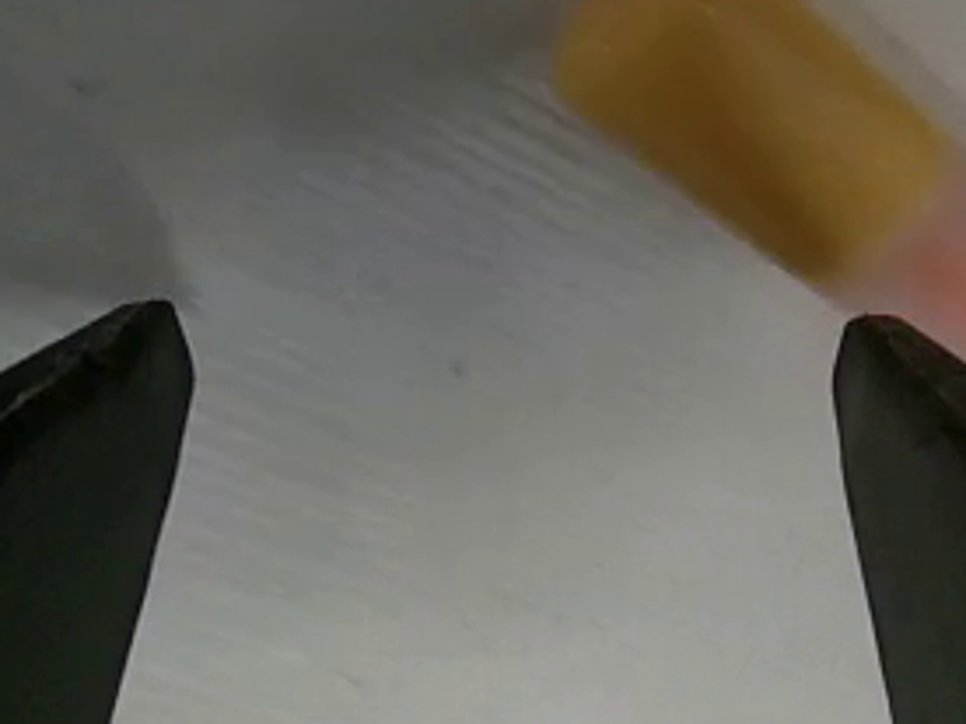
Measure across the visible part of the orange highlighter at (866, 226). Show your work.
Actual size ≈ 2.2 cm
Edges: (812, 284), (951, 136)
Size in pixels = sqrt((951 - 812)^2 + (284 - 136)^2) = 203 px
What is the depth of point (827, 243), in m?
0.148
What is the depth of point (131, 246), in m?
0.153
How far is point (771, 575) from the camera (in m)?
0.204
